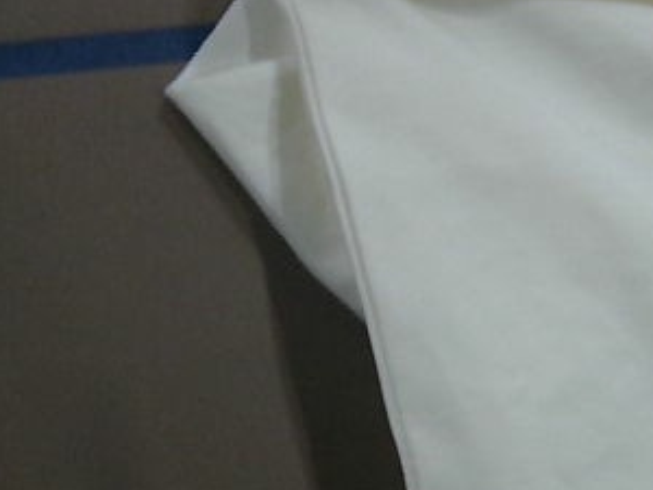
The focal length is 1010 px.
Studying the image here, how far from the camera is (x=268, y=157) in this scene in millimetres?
238

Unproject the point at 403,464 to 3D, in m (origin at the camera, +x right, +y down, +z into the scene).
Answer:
(0.016, 0.046, 0.211)

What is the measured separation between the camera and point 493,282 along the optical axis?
225 mm

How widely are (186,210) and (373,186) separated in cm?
4.4

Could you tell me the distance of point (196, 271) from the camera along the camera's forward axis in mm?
234

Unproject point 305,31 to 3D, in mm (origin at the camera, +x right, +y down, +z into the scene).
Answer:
(-5, -51, 244)

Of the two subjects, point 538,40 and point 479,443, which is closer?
point 479,443

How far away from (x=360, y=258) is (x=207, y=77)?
5.9cm

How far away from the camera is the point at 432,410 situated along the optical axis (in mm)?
214

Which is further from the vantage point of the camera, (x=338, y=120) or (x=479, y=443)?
(x=338, y=120)

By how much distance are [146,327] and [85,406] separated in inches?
0.84

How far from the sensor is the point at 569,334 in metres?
0.22

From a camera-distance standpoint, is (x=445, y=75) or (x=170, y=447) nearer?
(x=170, y=447)

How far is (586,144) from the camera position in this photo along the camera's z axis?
9.40 inches

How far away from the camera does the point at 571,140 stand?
23.9 cm

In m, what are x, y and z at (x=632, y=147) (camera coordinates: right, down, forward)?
(0.074, -0.024, 0.240)

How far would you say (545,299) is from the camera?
225 millimetres

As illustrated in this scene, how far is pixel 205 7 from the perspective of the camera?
0.841ft

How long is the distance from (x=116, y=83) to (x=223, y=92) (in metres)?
0.03

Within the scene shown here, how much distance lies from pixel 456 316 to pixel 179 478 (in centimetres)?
6.9

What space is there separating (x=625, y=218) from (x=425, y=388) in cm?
6.3
